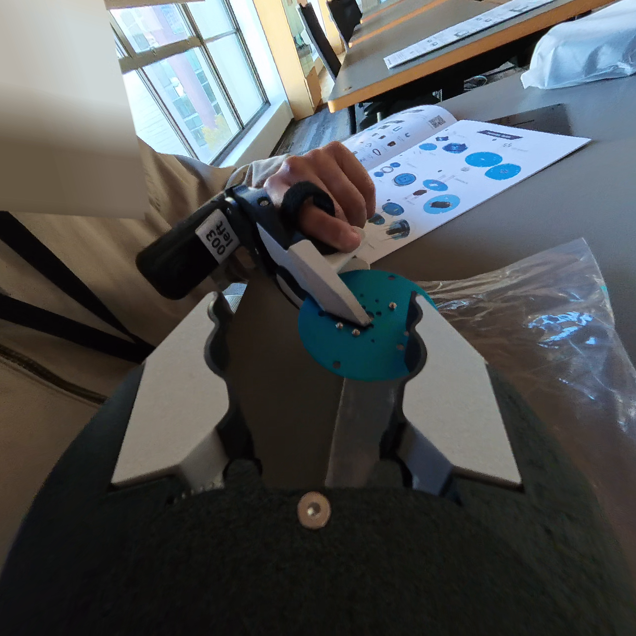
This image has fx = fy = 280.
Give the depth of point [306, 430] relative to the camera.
about 8.1 inches
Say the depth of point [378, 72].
about 36.1 inches
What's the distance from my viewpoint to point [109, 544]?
about 1.9 inches
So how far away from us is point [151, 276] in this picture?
about 8.2 inches
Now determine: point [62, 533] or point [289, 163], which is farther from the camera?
point [289, 163]
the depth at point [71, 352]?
about 8.3 inches
